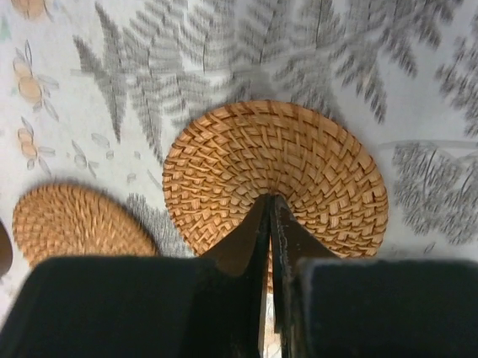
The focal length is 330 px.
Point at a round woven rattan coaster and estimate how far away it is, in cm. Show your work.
Position in the image: (246, 151)
Opposite edges: (163, 176), (382, 180)
Span in the image = sqrt((382 - 163)^2 + (180 - 176)^2) = 219 px
True span: about 10.1 cm
Distance from the camera = focal length * true span / span in the image = 330 * 10.1 / 219 = 15.2 cm
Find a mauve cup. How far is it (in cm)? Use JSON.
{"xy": [6, 252], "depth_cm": 21.5}
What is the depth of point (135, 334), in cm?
2.9
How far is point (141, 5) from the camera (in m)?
0.130
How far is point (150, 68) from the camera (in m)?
0.141
